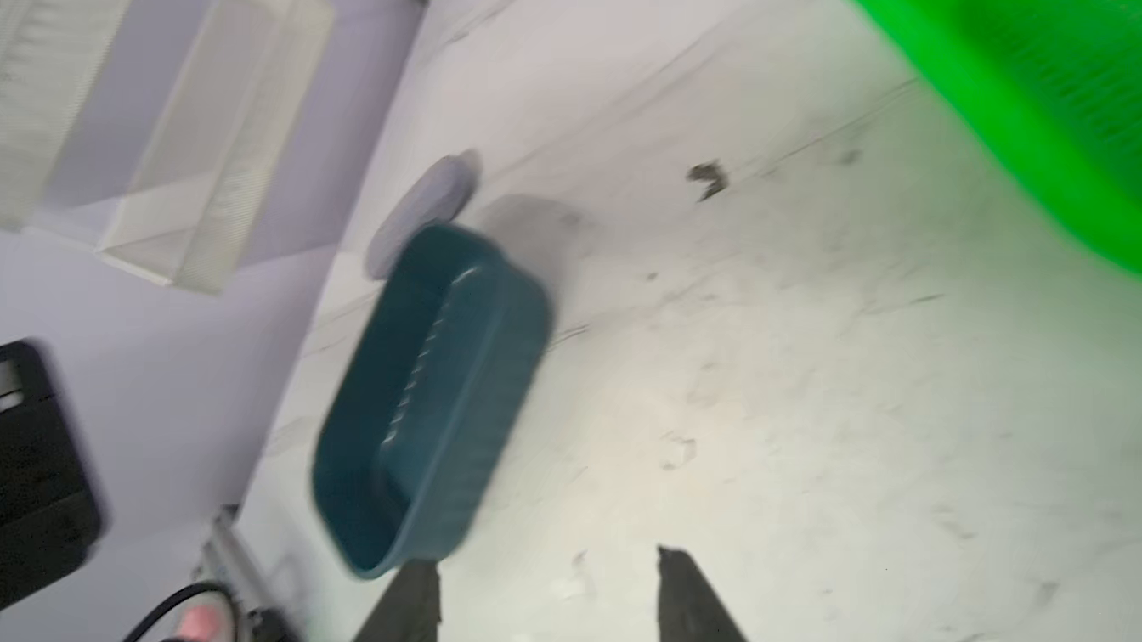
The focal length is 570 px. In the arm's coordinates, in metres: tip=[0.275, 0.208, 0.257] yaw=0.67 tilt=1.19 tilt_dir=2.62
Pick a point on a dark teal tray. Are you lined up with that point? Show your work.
Dark teal tray: pixel (434, 387)
Spot straight below the gripper: (915, 614)
Error right in the picture ≈ -0.323 m
Error up in the picture ≈ 0.173 m
Picture right, in the arm's axes = (cos(yaw), sin(yaw)) = (cos(0.67), sin(0.67)) = (0.784, 0.621)
Picture up, in the arm's axes = (-sin(yaw), cos(yaw)) = (-0.621, 0.784)
Move = error right × picture right + error up × picture up = -0.323 × (0.784, 0.621) + 0.173 × (-0.621, 0.784) = (-0.361, -0.065) m
New position = tip + move = (0.275, 0.208) + (-0.361, -0.065) = (-0.086, 0.143) m
Length of the move = √((-0.361)² + (-0.065)²) = 0.367 m
Lined up (within 0.02 m)? 0.367 ≥ 0.02, so no
